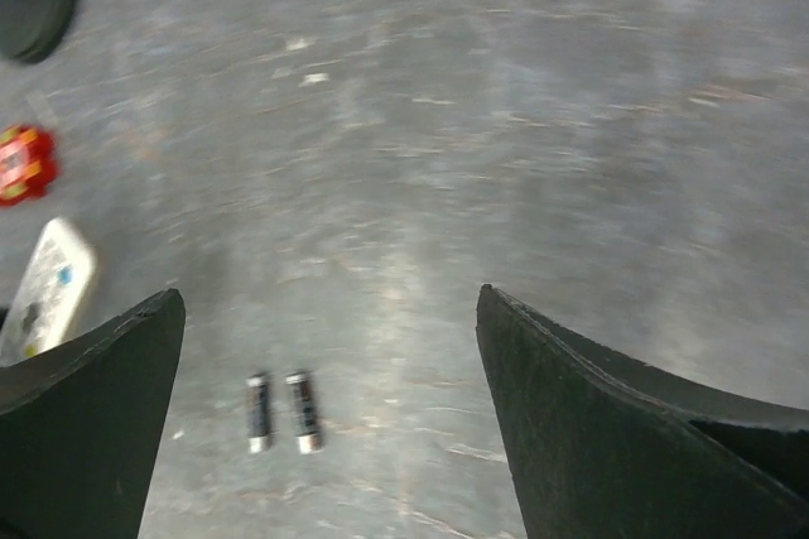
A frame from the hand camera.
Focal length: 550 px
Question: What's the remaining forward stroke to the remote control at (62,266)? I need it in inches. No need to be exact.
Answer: 4 in

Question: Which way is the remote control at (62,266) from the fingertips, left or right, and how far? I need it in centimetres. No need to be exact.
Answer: 15 cm to the left

